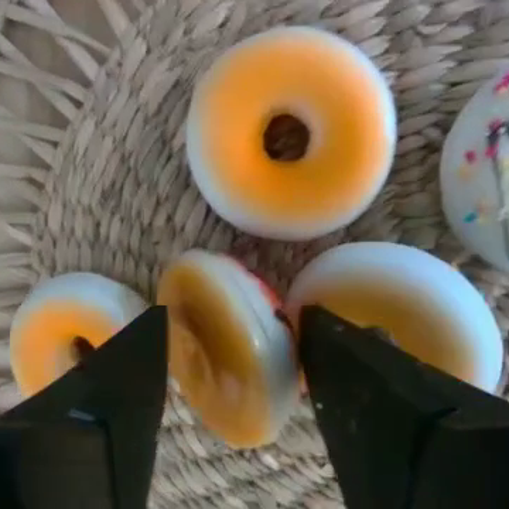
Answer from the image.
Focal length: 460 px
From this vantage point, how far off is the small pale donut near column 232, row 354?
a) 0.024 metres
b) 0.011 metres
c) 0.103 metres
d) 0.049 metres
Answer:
c)
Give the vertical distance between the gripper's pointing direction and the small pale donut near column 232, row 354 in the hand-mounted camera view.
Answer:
Down 0.002 metres.
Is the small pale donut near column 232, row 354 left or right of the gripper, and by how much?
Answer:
Left 0.003 metres.
